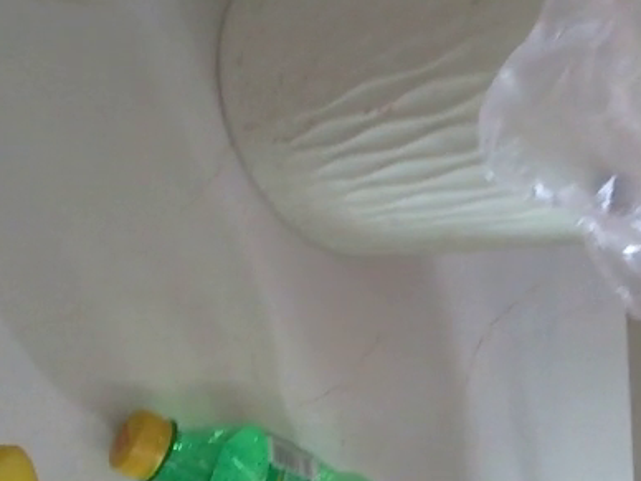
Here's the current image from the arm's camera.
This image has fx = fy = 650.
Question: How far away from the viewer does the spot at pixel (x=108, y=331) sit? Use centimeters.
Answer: around 33 centimeters

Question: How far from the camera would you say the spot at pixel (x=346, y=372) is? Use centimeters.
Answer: around 43 centimeters

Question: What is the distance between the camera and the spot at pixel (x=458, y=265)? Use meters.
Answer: around 0.52 meters

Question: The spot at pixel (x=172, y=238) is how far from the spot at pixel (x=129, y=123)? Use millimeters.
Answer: around 65 millimeters

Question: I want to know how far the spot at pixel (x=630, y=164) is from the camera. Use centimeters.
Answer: around 21 centimeters

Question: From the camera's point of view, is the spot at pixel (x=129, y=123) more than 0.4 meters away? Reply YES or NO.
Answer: NO

